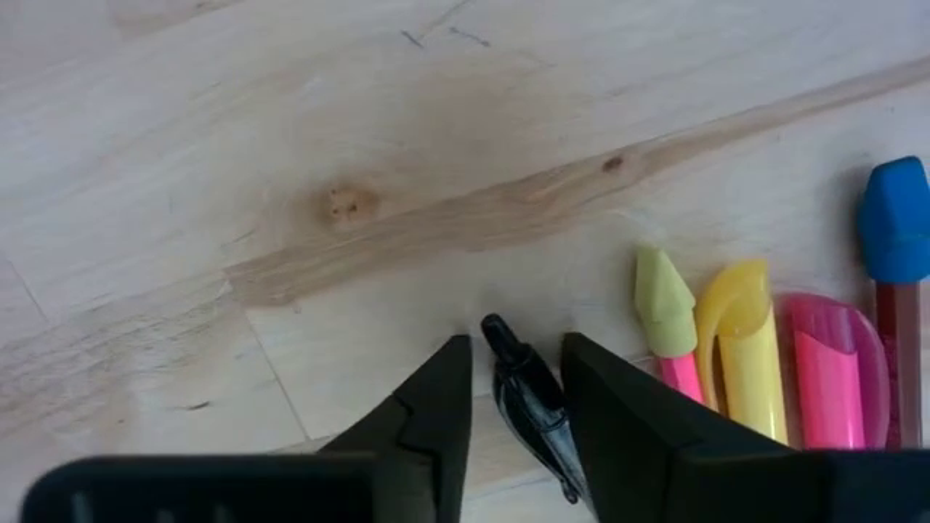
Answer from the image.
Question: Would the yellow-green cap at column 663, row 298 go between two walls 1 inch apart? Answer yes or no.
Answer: yes

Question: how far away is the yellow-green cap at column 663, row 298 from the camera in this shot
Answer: ~10.6 centimetres

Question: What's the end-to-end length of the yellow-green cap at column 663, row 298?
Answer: ~2.5 centimetres

